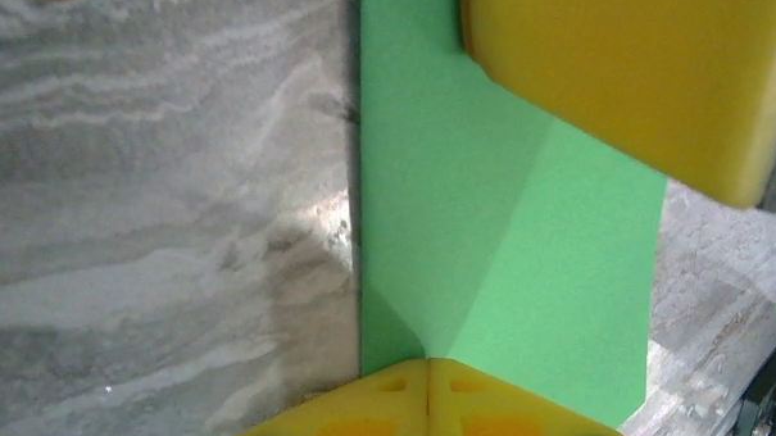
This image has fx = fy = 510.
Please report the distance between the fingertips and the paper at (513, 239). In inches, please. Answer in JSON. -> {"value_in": 1.3}
